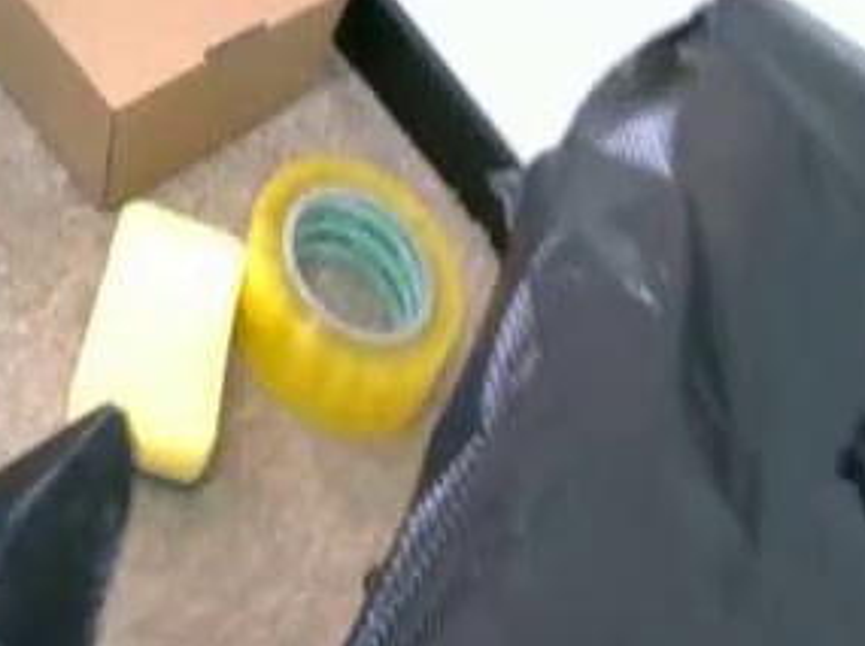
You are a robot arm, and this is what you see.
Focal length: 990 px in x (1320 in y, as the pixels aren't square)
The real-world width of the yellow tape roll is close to 121 mm.
